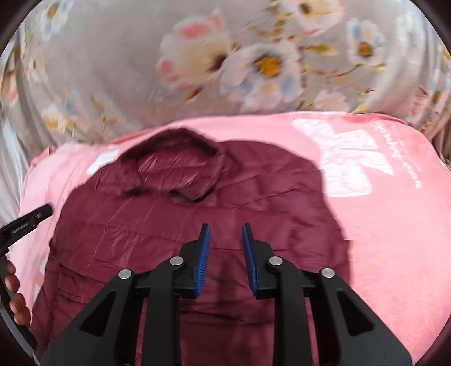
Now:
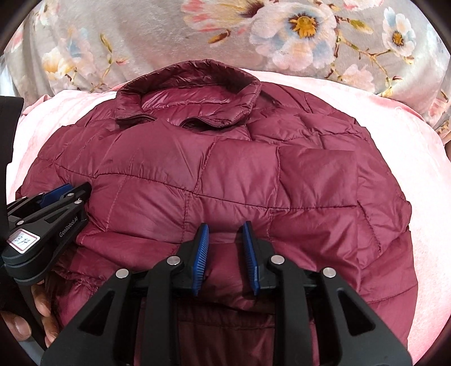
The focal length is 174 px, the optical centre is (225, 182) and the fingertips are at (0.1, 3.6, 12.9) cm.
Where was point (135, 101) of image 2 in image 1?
[132, 167]
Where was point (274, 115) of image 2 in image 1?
[237, 177]
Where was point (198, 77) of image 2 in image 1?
[178, 141]
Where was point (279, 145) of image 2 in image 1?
[237, 210]
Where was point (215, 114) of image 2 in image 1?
[191, 185]
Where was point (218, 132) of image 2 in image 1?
[194, 202]
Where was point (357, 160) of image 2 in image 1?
[296, 215]
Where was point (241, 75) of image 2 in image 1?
[209, 144]
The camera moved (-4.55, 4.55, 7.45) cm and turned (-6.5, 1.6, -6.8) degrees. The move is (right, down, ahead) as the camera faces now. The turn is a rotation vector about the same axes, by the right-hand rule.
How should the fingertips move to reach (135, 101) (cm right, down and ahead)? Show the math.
Same point in image 1: (132, 167)
Lens distortion: too large to triangulate
Depth ~ 23.9 cm
Right of the camera ~ -15.0 cm
Down from the camera ~ -13.5 cm
Offset = (right, down, depth) - fingertips = (-15.0, -13.5, 23.9) - (0.1, 3.6, 12.9) = (-15.1, -17.1, 11.0) cm
If I closed now, would that point be between the fingertips? no
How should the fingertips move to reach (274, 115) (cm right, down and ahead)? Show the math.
Same point in image 1: (237, 177)
Lens distortion: too large to triangulate
Depth ~ 19.1 cm
Right of the camera ~ 5.9 cm
Down from the camera ~ -8.1 cm
Offset = (right, down, depth) - fingertips = (5.9, -8.1, 19.1) - (0.1, 3.6, 12.9) = (5.8, -11.7, 6.2) cm
If I closed now, would that point be between the fingertips? no
